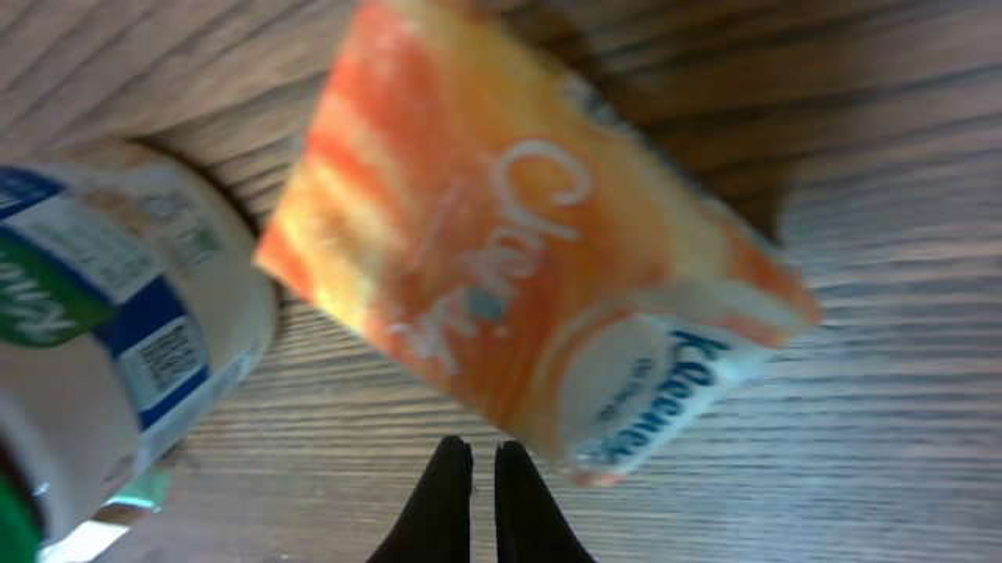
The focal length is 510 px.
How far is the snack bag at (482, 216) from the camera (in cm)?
7.3
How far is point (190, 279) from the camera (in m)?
0.099
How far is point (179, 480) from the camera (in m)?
0.195
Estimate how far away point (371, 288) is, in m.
0.082
